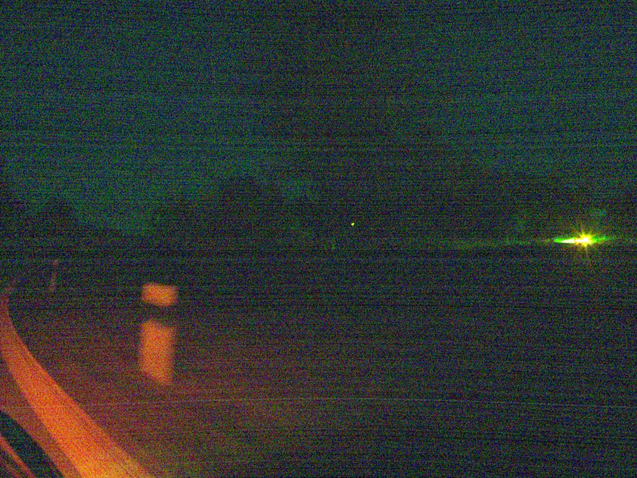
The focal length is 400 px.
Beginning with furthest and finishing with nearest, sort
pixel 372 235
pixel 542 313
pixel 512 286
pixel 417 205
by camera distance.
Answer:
pixel 512 286, pixel 372 235, pixel 417 205, pixel 542 313

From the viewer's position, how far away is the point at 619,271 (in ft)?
77.7

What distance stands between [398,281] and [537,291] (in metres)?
10.3

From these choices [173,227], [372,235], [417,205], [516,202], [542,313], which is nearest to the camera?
[542,313]

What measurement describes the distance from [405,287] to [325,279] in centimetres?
797

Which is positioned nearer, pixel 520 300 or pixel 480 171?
pixel 480 171

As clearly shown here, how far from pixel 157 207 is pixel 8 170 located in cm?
1484

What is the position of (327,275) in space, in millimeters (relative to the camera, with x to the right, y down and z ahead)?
(347, 1277, 14361)

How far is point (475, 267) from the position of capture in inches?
1423

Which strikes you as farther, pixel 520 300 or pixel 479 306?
pixel 520 300

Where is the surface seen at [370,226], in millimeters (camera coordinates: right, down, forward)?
(1834, -415, 13977)

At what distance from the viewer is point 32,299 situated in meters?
11.2

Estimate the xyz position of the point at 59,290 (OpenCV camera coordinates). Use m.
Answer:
(-8.58, 1.65, 13.51)

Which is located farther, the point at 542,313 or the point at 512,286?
the point at 512,286

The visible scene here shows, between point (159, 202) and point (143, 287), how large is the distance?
30.8 m

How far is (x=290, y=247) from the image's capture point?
560 inches

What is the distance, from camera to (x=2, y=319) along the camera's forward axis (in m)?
8.40

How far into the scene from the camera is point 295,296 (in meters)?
13.1

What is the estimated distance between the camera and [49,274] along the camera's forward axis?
14706mm

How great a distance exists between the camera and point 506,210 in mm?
68277

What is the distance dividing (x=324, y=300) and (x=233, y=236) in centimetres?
357

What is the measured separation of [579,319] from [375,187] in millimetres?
7008

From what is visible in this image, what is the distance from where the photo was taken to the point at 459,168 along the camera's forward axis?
12238mm
